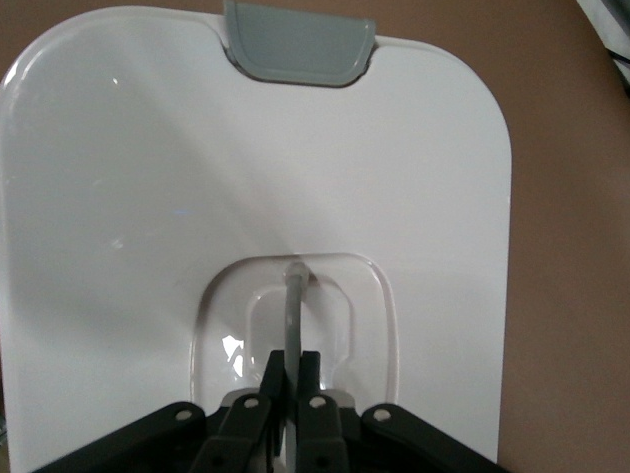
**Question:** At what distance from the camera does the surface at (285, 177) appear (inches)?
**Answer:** 7.3

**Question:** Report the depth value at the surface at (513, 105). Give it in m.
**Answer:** 0.486

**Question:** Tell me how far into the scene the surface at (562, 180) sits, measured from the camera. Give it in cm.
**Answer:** 49.1

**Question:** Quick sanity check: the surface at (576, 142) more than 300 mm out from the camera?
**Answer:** Yes

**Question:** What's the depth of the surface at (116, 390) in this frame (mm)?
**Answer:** 171

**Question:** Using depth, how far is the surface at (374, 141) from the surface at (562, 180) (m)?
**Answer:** 0.414

